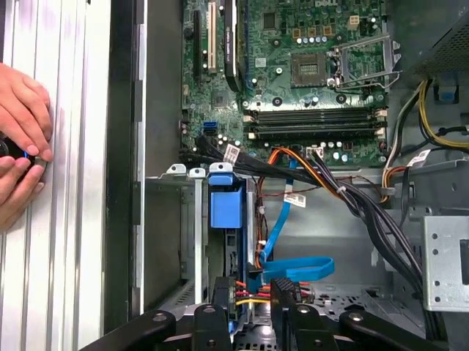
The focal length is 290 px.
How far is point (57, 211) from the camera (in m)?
0.413
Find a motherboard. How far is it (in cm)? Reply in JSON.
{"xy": [290, 73], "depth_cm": 35.7}
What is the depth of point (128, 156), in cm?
21.0
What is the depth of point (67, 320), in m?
0.399
